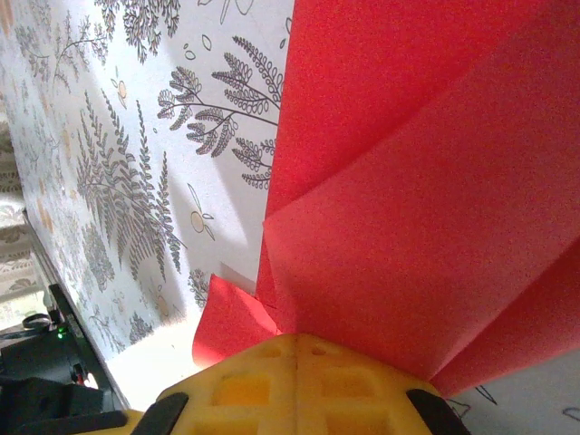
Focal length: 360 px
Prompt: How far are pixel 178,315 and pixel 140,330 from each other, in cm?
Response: 6.7

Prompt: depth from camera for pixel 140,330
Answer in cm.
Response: 20.8

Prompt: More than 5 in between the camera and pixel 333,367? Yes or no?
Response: No.

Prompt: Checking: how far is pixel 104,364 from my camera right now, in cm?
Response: 32.2

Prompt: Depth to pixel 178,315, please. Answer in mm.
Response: 158

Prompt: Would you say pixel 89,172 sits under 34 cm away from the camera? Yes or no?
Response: Yes.

